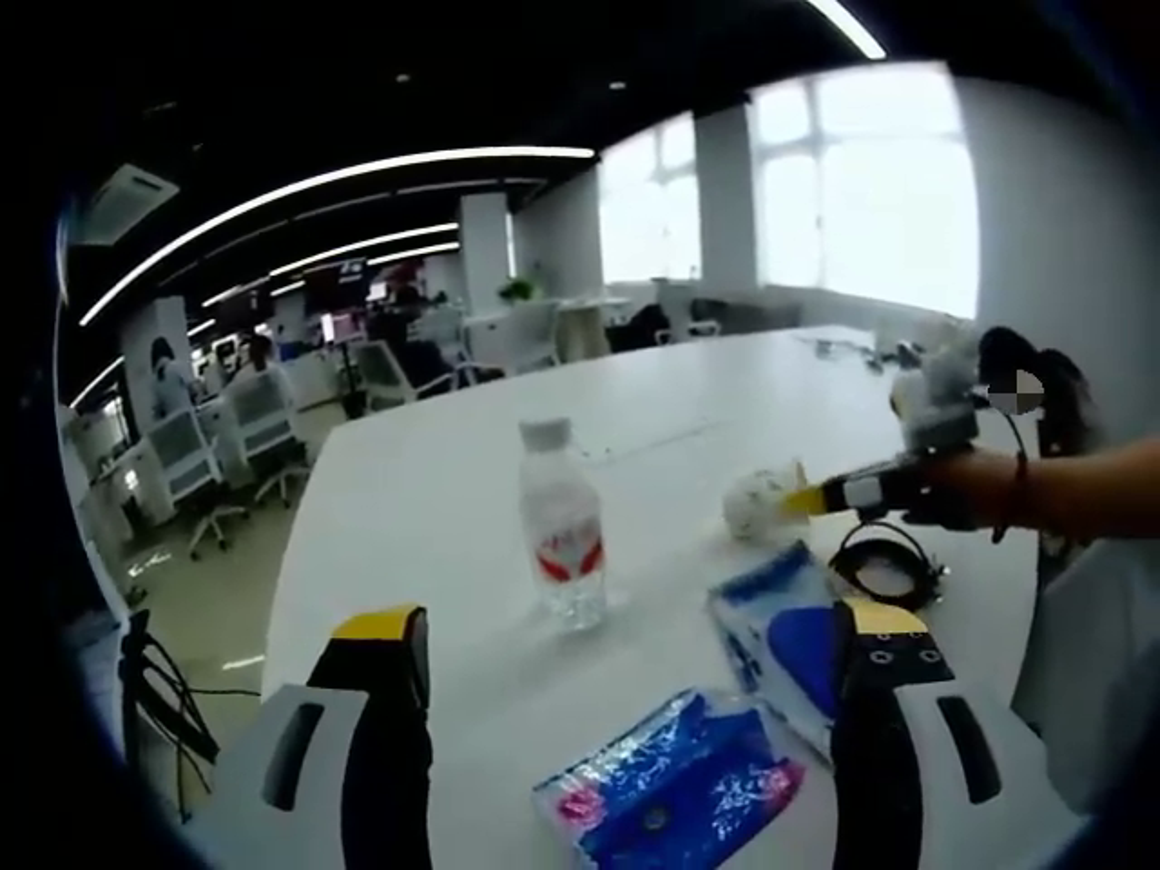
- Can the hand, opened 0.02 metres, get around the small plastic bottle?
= no
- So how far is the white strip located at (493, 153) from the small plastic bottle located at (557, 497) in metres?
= 4.29
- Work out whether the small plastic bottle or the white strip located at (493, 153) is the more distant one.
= white strip
